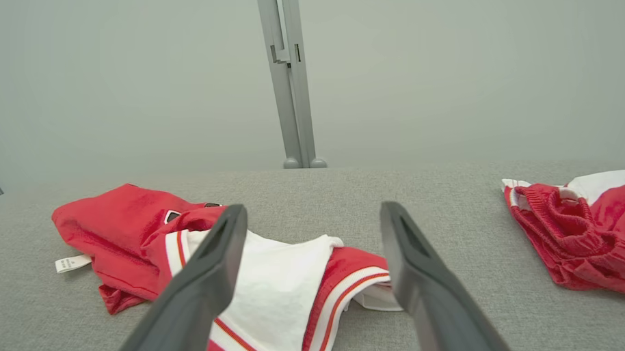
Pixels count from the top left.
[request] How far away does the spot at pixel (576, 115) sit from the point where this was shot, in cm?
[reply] About 68.4 centimetres.
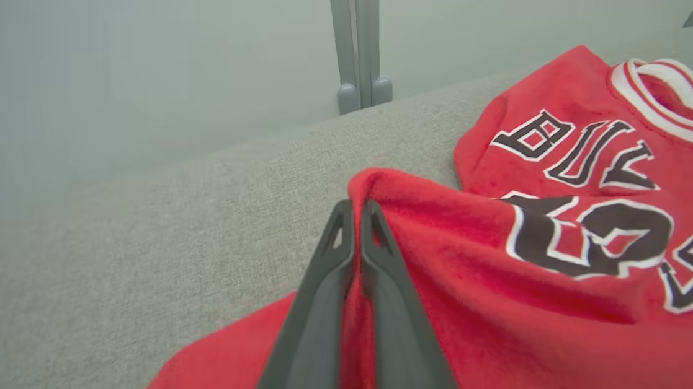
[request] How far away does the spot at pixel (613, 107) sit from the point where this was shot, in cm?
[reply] About 20.5 centimetres.
